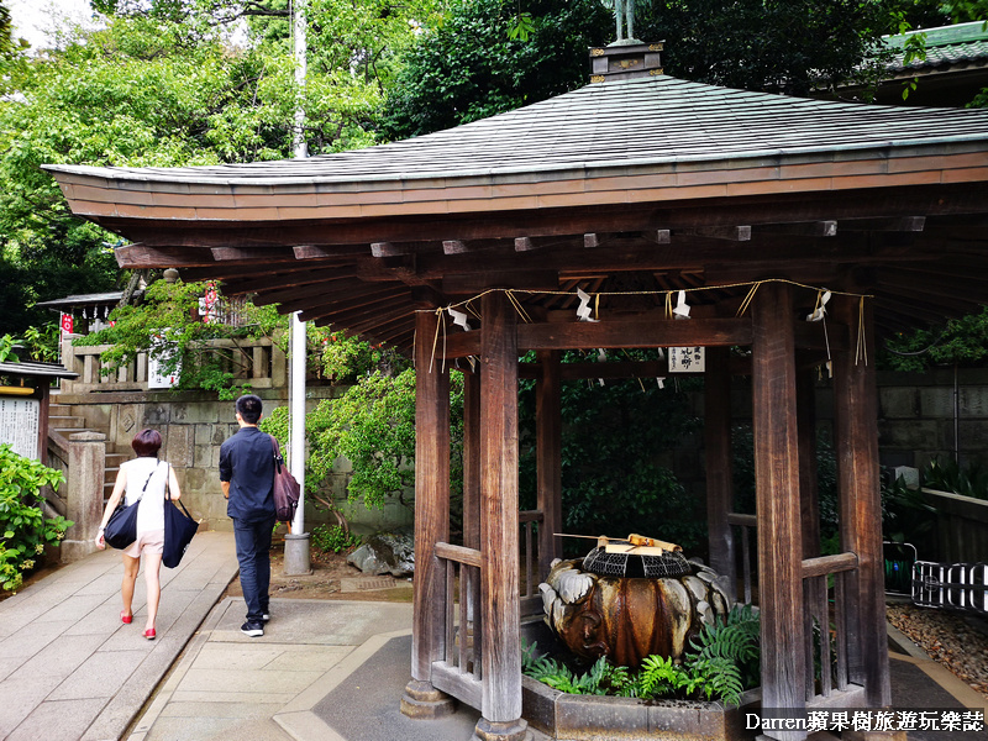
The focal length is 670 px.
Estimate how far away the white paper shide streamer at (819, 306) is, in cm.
410.9
